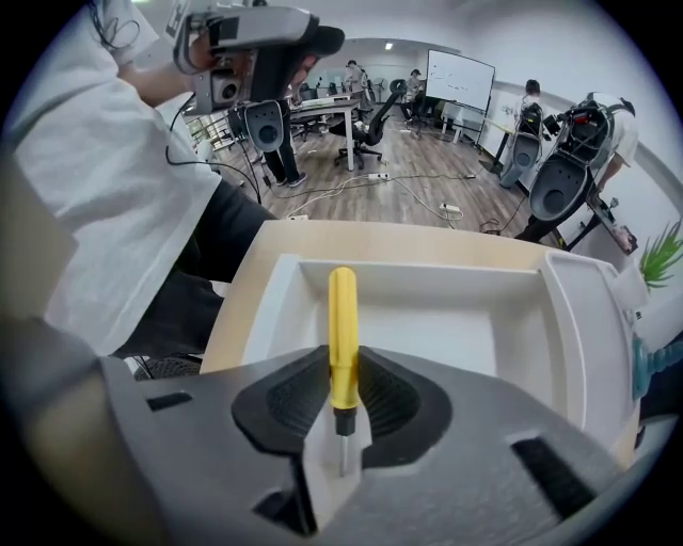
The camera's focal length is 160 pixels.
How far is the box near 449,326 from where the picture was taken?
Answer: 13.3 cm
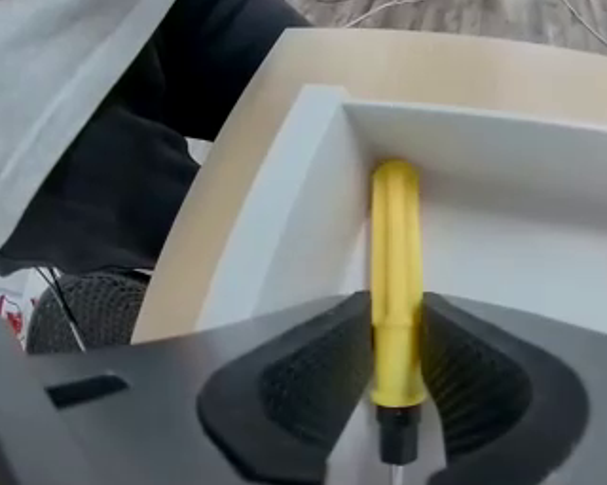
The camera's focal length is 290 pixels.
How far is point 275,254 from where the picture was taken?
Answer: 9.9 cm
